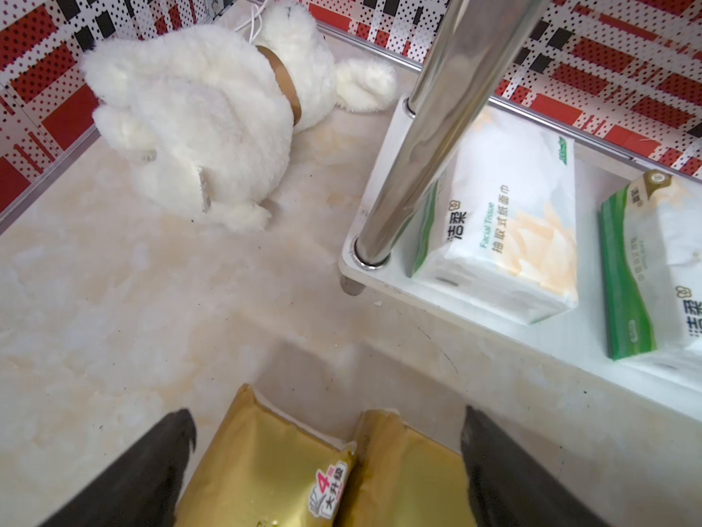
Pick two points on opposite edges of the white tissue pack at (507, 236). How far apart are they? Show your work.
Actual size ≈ 13.7 cm
Endpoints: (479, 306), (550, 130)
Size in the image = √((550 − 479)² + (306 − 130)²) = 190 px
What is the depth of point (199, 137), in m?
0.216
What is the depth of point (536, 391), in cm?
28.0
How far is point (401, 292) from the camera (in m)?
0.232
